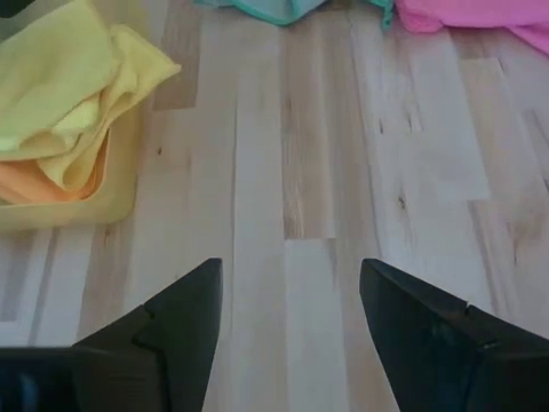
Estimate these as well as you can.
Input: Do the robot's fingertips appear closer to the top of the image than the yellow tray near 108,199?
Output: No.
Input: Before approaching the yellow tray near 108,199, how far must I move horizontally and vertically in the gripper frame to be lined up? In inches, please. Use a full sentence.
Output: The alignment correction needed for the yellow tray near 108,199 in the gripper frame is 5.3 in left and 1.8 in down.
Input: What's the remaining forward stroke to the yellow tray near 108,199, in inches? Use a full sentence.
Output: Moving straight along its axis, the tool tip reaches the level of the yellow tray near 108,199 after 7.6 in.
